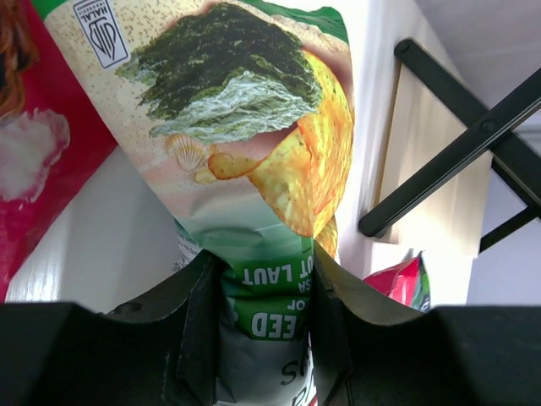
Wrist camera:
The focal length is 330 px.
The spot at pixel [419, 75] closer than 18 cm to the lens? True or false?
False.
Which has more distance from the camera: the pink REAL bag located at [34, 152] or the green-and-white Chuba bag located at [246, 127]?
the pink REAL bag
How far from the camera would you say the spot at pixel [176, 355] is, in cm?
7 cm.
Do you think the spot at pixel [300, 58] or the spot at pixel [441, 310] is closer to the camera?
It looks like the spot at pixel [441, 310] is nearer.
